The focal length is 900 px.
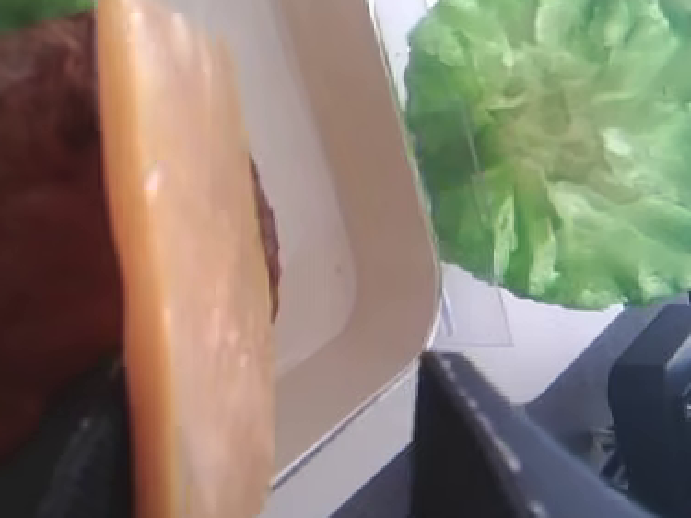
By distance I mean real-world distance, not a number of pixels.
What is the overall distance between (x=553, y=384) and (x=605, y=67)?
0.162 m

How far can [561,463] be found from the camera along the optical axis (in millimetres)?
92

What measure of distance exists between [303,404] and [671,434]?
266 millimetres

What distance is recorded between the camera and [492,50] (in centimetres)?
28.7

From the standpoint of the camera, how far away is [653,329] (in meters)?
0.478

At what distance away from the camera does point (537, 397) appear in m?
0.387

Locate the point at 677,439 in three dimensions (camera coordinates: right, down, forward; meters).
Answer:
(0.155, 0.084, 0.451)

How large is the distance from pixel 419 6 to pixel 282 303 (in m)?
0.122

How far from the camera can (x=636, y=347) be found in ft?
1.518

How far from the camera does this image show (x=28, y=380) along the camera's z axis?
14.7cm

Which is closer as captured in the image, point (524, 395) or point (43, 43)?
point (43, 43)

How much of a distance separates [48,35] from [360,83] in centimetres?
12.2

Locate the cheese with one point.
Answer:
(185, 332)

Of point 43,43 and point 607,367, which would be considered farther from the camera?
point 607,367

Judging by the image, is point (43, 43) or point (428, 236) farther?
point (428, 236)

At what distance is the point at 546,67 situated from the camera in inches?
11.09

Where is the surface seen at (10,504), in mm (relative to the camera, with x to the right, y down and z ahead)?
(-29, 21, 79)

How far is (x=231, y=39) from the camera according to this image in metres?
0.239
